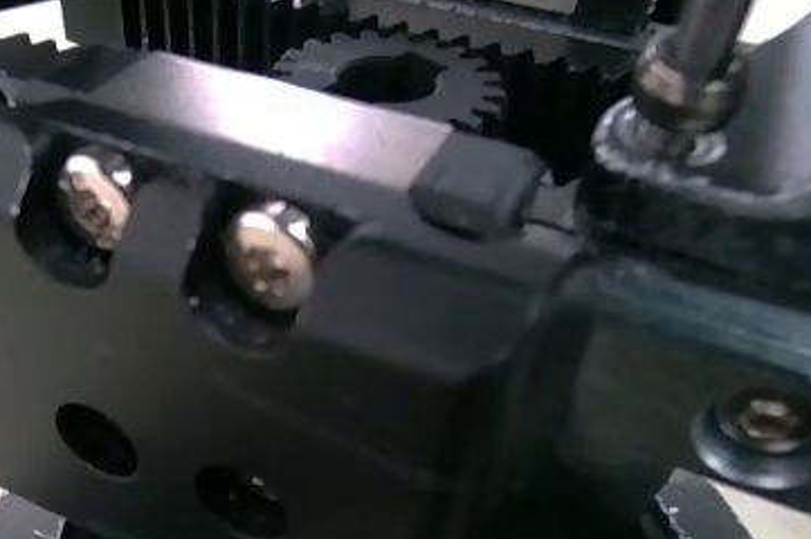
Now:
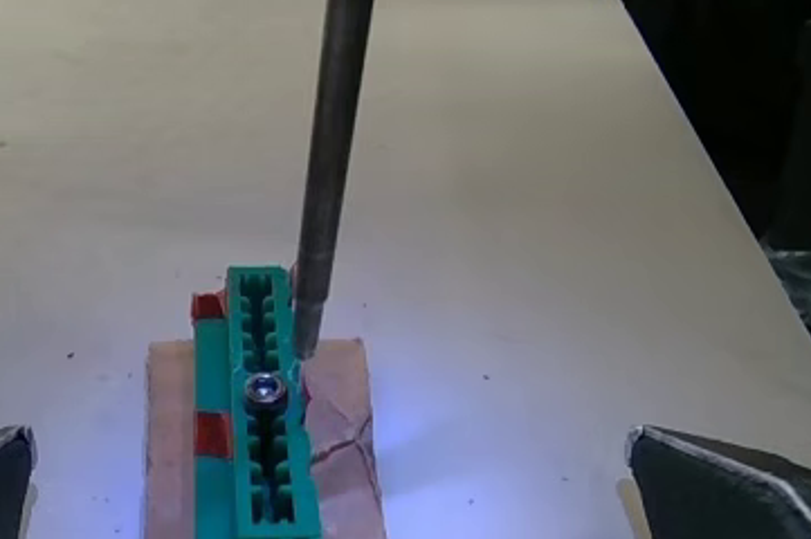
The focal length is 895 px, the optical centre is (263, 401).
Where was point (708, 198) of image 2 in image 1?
out of view
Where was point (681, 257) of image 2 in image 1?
out of view
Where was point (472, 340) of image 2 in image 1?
out of view
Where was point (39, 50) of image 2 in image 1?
hidden
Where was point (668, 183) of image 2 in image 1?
out of view
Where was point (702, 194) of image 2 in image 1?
out of view
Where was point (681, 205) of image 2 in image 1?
out of view
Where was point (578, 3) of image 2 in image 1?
out of view
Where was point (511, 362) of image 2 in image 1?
out of view
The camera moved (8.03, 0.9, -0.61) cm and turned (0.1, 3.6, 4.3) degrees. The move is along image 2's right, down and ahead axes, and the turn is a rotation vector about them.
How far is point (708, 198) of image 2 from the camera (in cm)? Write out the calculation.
Same point in image 1: out of view, so can't triangulate
Estimated depth ~ 15.4 cm
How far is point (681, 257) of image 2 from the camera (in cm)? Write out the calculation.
Same point in image 1: out of view, so can't triangulate
Estimated depth ~ 14.1 cm
